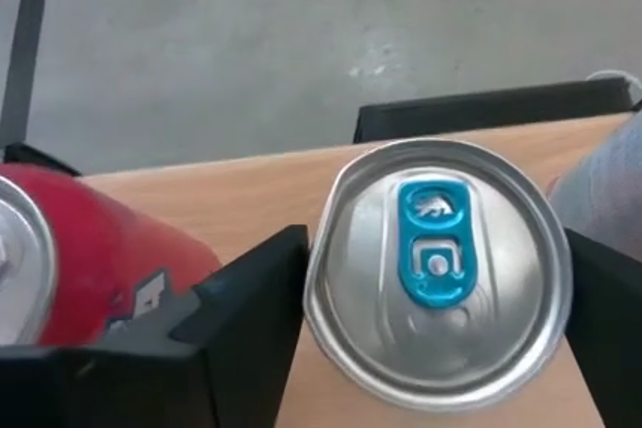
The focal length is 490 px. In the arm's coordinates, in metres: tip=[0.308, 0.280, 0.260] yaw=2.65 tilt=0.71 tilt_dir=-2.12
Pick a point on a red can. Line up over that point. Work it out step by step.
Red can: at (39, 264)
Spot straight below the gripper: (428, 248)
Error right in the image ~ -0.085 m
Error up in the image ~ -0.005 m
Image right, in the arm's axes = (cos(yaw), sin(yaw)) = (cos(2.65), sin(2.65)) = (-0.882, 0.472)
Image up, in the arm's axes = (-sin(yaw), cos(yaw)) = (-0.472, -0.882)
Move = error right * image right + error up * image up = -0.085 * (-0.882, 0.472) + (-0.005) * (-0.472, -0.882) = (0.077, -0.036) m
New position = tip + move = (0.308, 0.280) + (0.077, -0.036) = (0.385, 0.244) m
Length of the move = sqrt(0.077**2 + (-0.036)**2) = 0.085 m
Lined up before the move (within 0.02 m)? 0.085 >= 0.02, so no
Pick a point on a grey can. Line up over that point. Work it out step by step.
Grey can: at (437, 292)
Spot straight below the gripper: (428, 248)
Error right in the image ~ -0.001 m
Error up in the image ~ -0.012 m
Image right, in the arm's axes = (cos(yaw), sin(yaw)) = (cos(2.65), sin(2.65)) = (-0.882, 0.472)
Image up, in the arm's axes = (-sin(yaw), cos(yaw)) = (-0.472, -0.882)
Move = error right * image right + error up * image up = -0.001 * (-0.882, 0.472) + (-0.012) * (-0.472, -0.882) = (0.007, 0.010) m
New position = tip + move = (0.308, 0.280) + (0.007, 0.010) = (0.315, 0.290) m
Length of the move = sqrt(0.007**2 + 0.010**2) = 0.012 m
Lined up before the move (within 0.02 m)? 0.012 < 0.02, so yes
